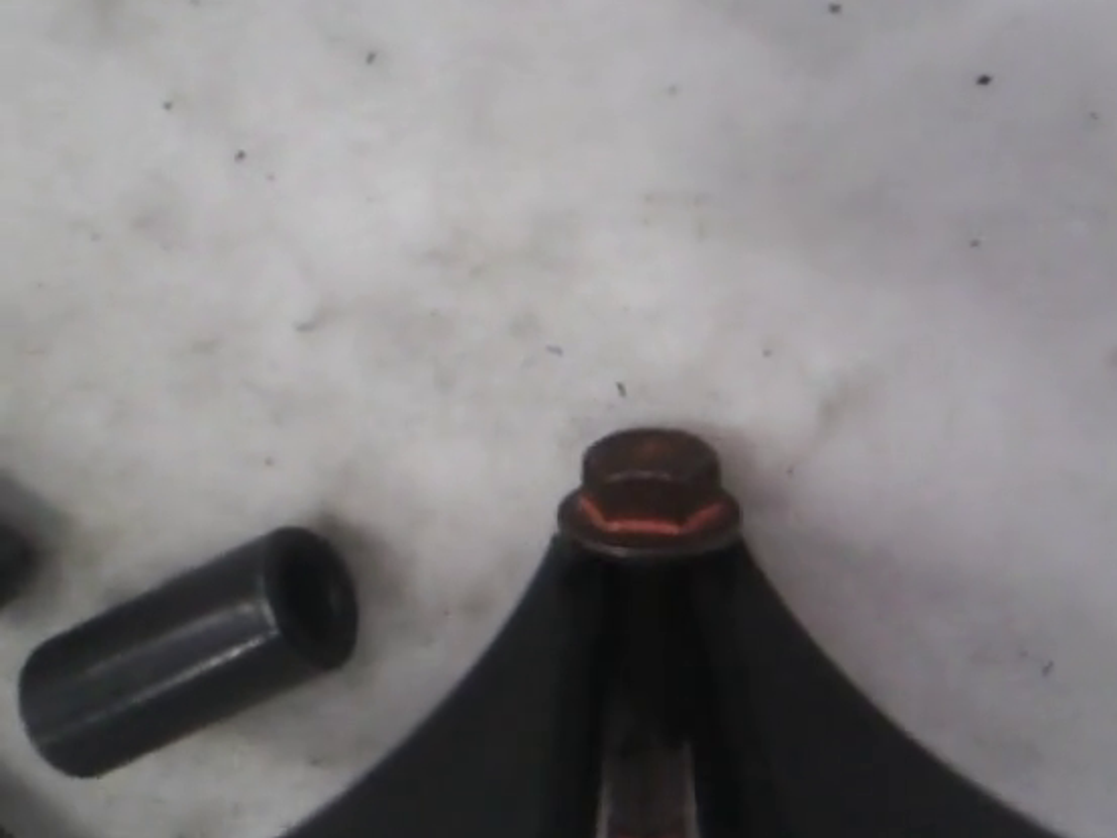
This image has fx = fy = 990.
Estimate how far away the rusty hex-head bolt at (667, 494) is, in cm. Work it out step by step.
Physical span ≈ 1.7 cm
Opposite edges: (572, 494), (730, 494)
Span in pixels = 730 - 572 = 158 px
Distance from the camera = focal length * physical span / span in pixels = 990 * 1.7 / 158 = 10.7 cm
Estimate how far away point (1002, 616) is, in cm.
11.6
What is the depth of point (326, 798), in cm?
12.6
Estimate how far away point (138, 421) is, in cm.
11.7
